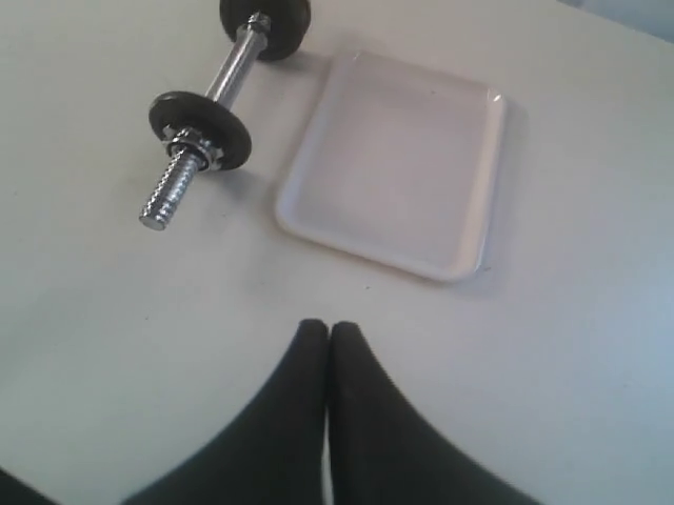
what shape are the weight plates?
Round, flat discs

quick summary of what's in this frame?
A dumbbell with a chrome bar and dark plates lies beside an empty white tray on a pale surface, with dark gripper fingers at the bottom.

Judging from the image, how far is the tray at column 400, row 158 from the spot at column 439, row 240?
roughly 10.4 centimeters

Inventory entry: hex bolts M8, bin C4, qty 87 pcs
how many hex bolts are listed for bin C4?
87 pcs

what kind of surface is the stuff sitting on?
A plain, smooth, light-coloured flat surface.

